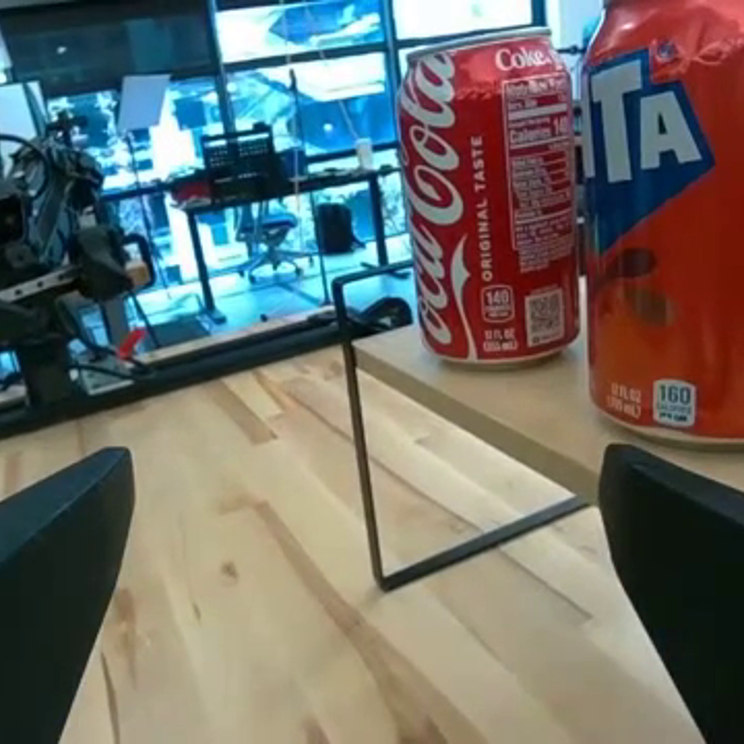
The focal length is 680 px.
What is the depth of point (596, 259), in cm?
19.4
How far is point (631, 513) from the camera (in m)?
0.107
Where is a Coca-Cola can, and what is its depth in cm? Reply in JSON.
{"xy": [486, 89], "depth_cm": 22.3}
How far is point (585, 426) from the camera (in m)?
0.212
